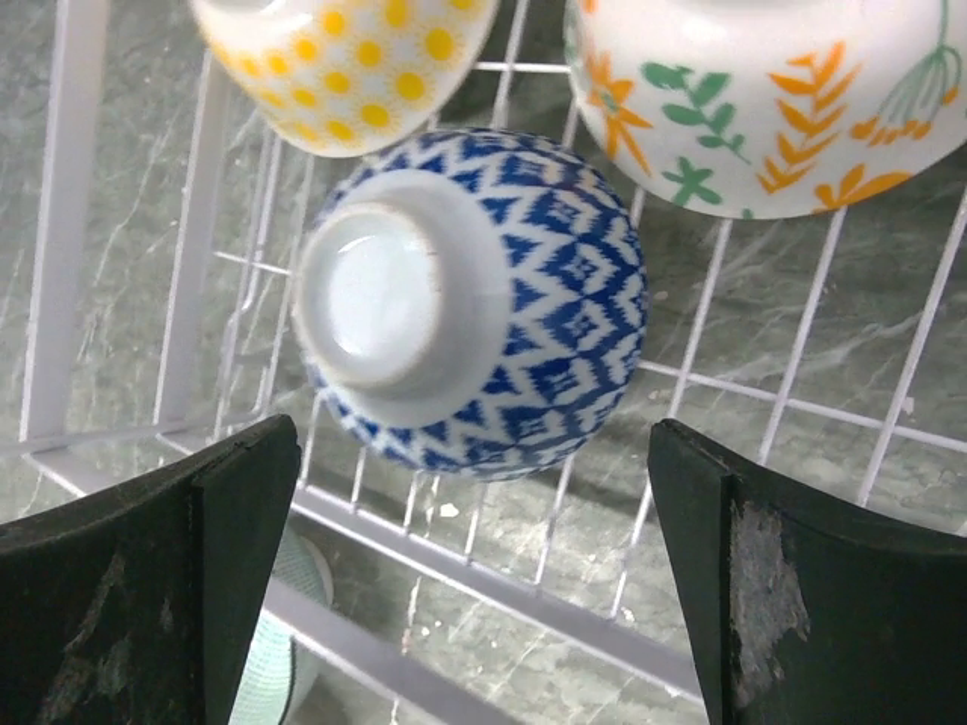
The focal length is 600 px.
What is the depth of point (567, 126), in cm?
22.8
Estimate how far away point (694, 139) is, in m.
0.14
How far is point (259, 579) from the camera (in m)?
0.13
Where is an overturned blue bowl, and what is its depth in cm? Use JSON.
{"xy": [499, 287], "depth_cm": 14.5}
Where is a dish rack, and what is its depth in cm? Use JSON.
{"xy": [61, 227], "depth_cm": 21.1}
